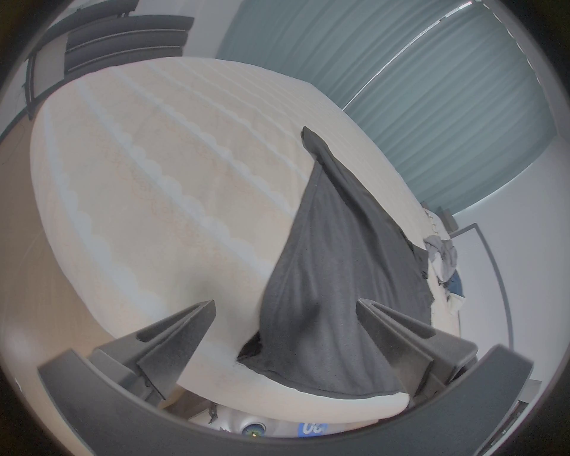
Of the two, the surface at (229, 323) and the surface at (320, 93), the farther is the surface at (320, 93).
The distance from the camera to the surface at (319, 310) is thirteen centimetres.
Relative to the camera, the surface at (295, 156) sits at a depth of twenty-three centimetres.
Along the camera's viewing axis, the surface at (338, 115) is seventy centimetres out.
